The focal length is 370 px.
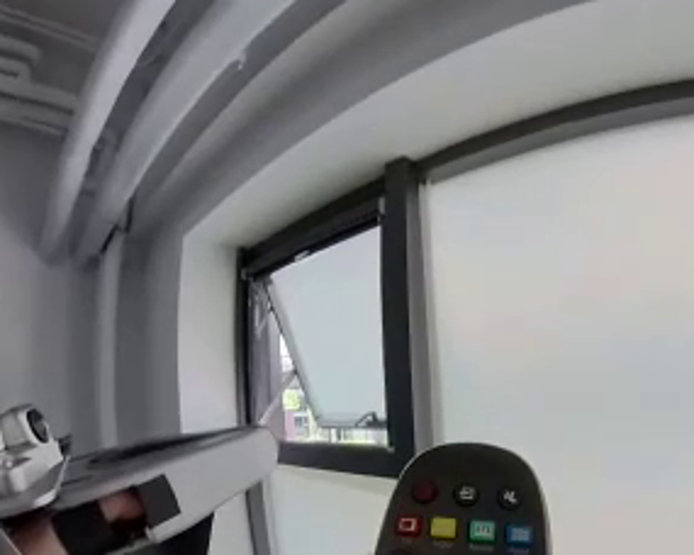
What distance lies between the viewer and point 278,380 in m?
1.722

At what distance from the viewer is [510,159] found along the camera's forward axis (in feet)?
3.220

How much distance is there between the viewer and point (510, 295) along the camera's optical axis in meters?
0.872

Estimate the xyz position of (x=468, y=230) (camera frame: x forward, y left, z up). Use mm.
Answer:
(1015, -326, 142)

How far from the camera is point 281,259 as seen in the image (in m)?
1.573

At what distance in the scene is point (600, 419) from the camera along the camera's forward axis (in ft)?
2.050

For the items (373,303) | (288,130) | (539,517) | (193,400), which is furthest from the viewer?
(193,400)

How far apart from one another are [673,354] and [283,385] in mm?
1564

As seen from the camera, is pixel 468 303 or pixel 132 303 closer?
pixel 468 303

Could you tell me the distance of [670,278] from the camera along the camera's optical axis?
0.602m

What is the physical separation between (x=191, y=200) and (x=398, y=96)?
3.583 ft

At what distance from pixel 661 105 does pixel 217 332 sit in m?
1.695

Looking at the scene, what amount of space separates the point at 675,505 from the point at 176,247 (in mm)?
1973

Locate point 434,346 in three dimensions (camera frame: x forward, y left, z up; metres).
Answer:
(0.997, -0.239, -0.186)

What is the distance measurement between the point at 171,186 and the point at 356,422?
1.314 meters

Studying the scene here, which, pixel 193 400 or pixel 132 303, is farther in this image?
pixel 132 303

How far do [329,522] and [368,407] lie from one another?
476mm

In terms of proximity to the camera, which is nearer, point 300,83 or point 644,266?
point 644,266

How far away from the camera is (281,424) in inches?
65.25

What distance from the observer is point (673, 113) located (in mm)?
679

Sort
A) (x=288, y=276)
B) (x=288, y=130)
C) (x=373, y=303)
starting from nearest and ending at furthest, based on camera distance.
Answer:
(x=288, y=130) → (x=373, y=303) → (x=288, y=276)

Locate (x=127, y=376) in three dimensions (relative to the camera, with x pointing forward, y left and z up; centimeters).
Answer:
(189.4, 118.7, -44.2)

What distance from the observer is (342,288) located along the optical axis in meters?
1.457
